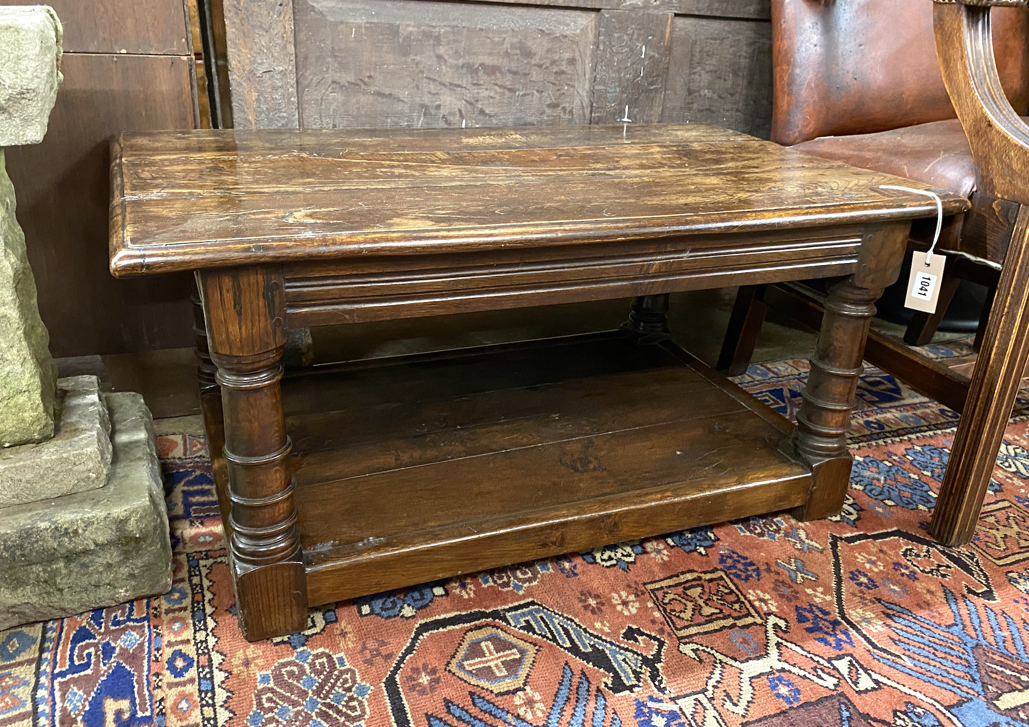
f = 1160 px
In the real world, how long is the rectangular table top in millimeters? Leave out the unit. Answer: 848
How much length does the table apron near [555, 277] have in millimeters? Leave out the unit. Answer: 543
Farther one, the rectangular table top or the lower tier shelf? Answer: lower tier shelf
